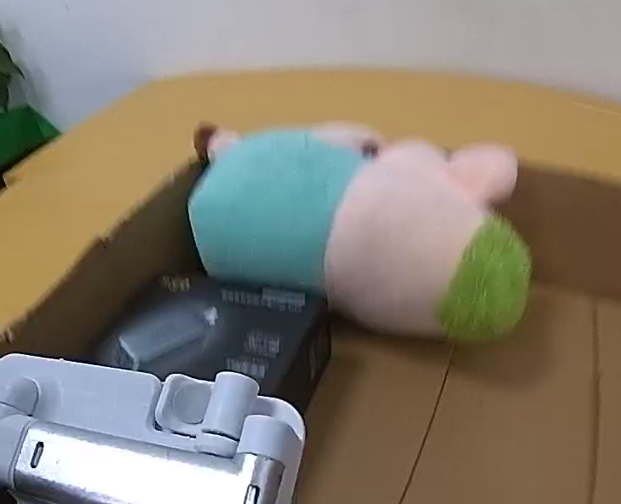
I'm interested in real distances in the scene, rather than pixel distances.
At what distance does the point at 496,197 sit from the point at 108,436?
0.693ft

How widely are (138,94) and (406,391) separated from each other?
0.775 meters

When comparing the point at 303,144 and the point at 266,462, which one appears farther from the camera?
the point at 303,144

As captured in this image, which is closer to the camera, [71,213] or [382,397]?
[382,397]

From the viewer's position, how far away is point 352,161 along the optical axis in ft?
0.897

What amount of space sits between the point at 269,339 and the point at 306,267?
4.7cm

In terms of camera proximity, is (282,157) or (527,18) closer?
(282,157)

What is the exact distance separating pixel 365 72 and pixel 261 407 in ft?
2.439

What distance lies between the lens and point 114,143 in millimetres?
661

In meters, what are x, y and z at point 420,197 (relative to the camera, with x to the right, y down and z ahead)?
(0.053, -0.028, 0.250)

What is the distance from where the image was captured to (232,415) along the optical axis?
12.2cm

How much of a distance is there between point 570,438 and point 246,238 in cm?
19.4

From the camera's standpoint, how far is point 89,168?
601 millimetres

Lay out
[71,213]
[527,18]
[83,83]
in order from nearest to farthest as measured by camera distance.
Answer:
1. [71,213]
2. [527,18]
3. [83,83]

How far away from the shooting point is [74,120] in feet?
3.524

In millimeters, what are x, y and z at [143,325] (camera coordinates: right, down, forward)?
(-83, 36, 250)

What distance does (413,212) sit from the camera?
24.6 centimetres

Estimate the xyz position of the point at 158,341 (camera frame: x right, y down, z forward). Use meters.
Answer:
(-0.072, 0.042, 0.238)

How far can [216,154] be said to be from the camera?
30.6 cm

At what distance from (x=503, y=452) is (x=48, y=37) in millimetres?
1107

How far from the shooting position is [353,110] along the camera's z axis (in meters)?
0.636

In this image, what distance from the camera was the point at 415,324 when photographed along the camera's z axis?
10.33 inches

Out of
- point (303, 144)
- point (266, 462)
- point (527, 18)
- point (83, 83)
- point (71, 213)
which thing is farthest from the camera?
point (83, 83)
